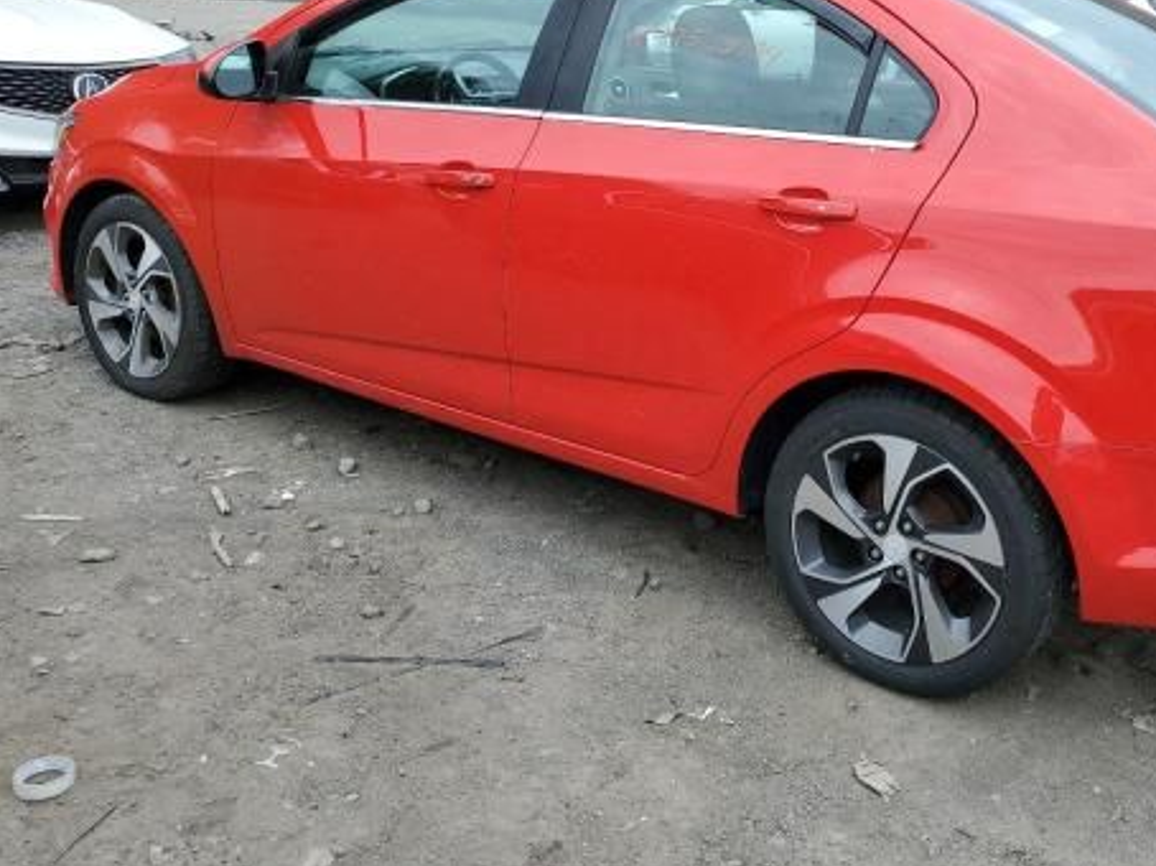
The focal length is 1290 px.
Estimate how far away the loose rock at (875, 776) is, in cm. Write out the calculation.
Opposite edges: (852, 763), (897, 792)
Actual size ≈ 10.5 cm
Size in pixels = √((897 - 852)² + (792 - 763)²) = 54 px
Depth = focal length · actual size / size in pixels = 1290 · 10.5 / 54 = 250.8 cm
